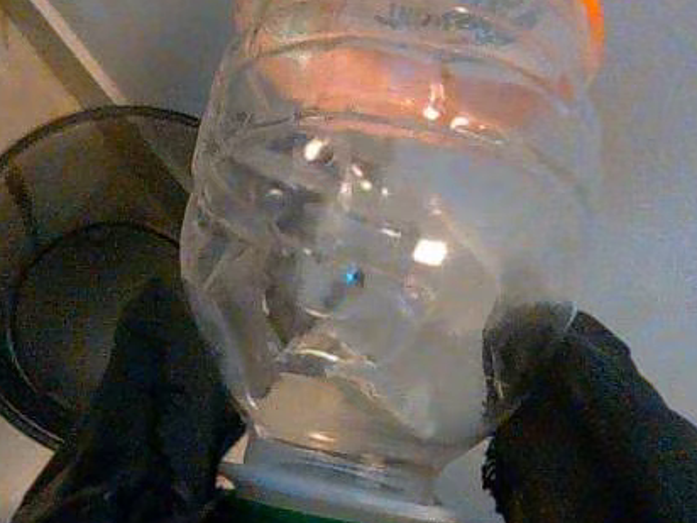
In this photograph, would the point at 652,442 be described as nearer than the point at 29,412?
Yes

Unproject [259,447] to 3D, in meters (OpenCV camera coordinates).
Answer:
(-0.010, 0.021, 0.076)

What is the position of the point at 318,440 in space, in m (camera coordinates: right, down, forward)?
(-0.003, 0.020, 0.076)

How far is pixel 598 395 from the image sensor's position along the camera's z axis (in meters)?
0.073

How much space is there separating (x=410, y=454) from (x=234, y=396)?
0.069 feet

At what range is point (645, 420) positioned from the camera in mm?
70

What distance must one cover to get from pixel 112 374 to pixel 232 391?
0.046ft

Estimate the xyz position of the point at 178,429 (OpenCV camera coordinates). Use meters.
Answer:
(-0.017, 0.017, 0.069)

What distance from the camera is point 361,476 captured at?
0.251 feet

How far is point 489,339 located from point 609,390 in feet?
0.044

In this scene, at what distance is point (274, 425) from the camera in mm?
76

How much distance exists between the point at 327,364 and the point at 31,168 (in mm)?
497

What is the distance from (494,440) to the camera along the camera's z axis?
87mm

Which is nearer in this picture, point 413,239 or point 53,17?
point 413,239

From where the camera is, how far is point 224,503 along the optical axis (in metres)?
0.074

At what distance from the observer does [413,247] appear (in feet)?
0.252

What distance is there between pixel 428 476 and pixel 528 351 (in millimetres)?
18

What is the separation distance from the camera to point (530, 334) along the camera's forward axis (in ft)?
0.262

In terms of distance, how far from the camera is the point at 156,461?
64mm

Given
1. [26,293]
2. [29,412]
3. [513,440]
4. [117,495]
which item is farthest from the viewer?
[26,293]

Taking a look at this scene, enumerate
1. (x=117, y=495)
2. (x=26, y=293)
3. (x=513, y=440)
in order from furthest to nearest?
(x=26, y=293), (x=513, y=440), (x=117, y=495)

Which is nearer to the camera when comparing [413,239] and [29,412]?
[413,239]

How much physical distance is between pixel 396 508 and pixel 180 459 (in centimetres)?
2.5
